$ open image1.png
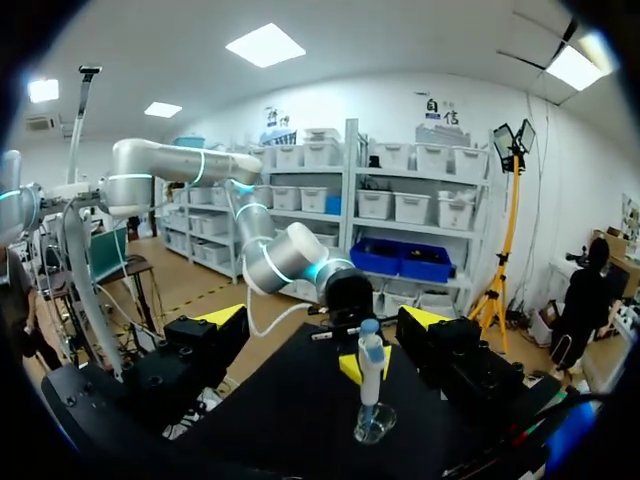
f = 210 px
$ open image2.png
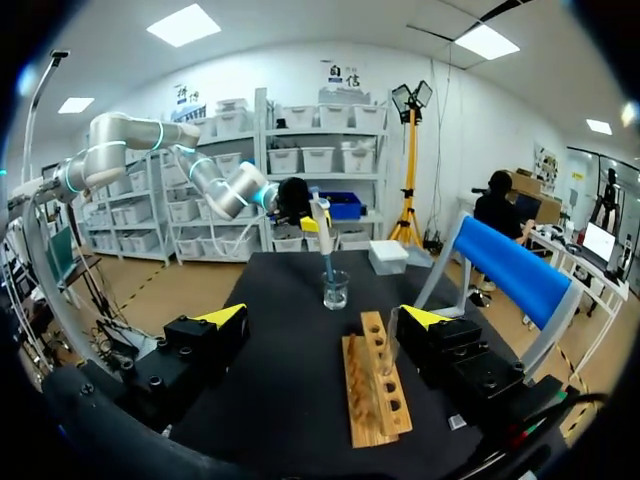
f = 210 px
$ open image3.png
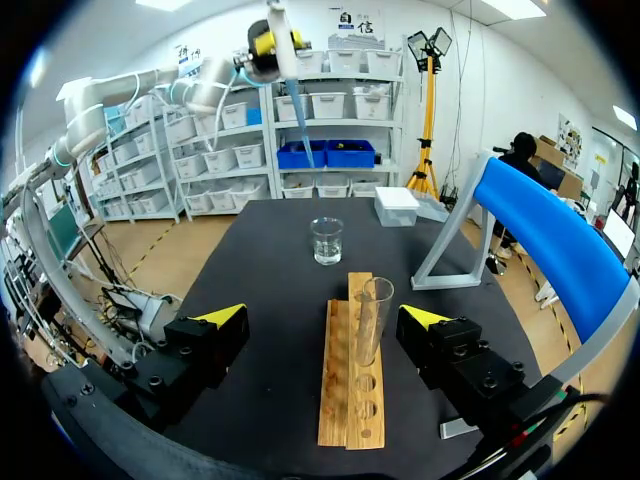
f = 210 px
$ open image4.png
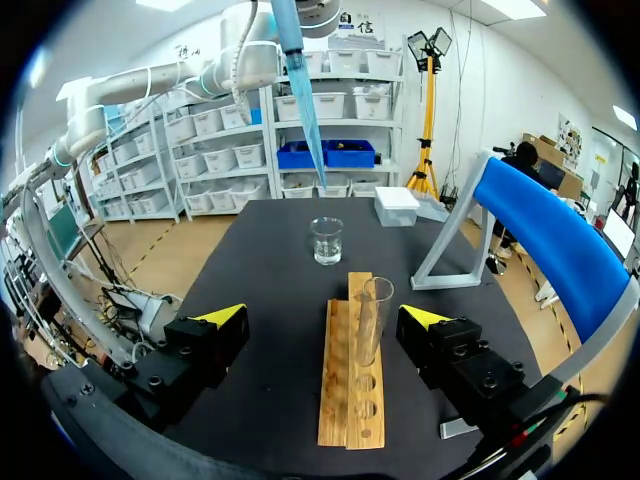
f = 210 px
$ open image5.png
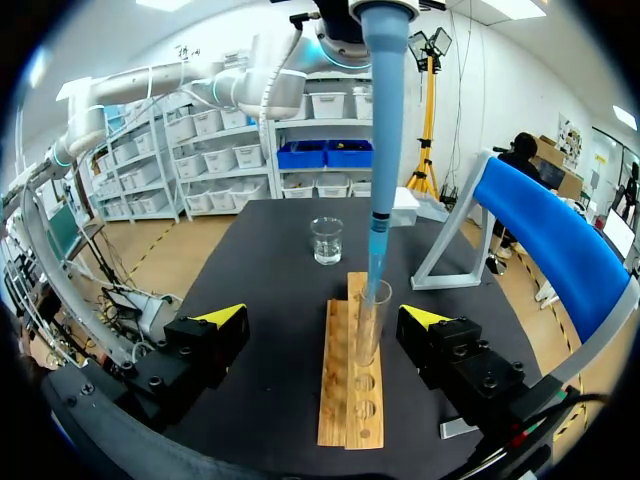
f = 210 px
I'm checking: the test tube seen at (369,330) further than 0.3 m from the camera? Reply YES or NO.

NO

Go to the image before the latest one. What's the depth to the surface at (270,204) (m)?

around 0.70 m

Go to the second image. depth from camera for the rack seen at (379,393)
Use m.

around 0.21 m

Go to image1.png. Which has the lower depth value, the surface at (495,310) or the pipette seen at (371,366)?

the pipette seen at (371,366)

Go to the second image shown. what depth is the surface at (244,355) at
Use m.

around 0.36 m

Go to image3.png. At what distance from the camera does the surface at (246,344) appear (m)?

around 0.29 m

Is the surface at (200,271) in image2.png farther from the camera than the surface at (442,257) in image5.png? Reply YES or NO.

YES

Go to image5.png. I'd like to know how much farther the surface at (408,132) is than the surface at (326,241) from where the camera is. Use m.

around 1.59 m

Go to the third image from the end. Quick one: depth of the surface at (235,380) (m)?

around 0.24 m

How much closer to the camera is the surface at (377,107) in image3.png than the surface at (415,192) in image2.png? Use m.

0.90 m

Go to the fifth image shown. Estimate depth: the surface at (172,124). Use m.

around 1.47 m

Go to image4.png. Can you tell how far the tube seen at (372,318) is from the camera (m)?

around 0.15 m

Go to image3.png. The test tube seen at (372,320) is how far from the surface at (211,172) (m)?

around 2.23 m

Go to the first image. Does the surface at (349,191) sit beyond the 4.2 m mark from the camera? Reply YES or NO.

NO

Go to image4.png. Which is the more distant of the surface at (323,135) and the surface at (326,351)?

the surface at (323,135)

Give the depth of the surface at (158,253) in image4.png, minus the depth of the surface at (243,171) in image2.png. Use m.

1.15 m

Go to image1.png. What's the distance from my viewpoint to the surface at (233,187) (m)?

around 0.64 m

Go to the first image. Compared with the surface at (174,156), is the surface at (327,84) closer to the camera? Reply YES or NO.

NO

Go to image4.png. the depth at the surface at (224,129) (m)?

around 1.73 m

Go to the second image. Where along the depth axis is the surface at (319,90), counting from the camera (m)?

around 1.98 m

